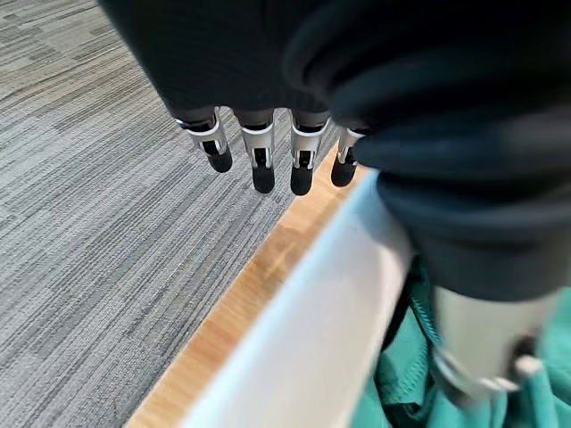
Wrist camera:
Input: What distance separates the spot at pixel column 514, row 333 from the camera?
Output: It's about 2.3 inches away.
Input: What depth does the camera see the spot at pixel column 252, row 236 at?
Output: I'd say 30.5 inches.
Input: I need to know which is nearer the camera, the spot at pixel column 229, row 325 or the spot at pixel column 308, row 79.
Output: Going with the spot at pixel column 308, row 79.
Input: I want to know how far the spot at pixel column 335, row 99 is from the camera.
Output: Estimated at 2.5 inches.
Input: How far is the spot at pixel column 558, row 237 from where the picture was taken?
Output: About 1.8 inches from the camera.
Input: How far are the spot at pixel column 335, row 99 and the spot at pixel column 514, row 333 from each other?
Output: My estimate is 2.5 inches.
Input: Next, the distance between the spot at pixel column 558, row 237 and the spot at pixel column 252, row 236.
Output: Around 29.3 inches, point to point.
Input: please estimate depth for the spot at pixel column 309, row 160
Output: It's about 6.5 inches away.
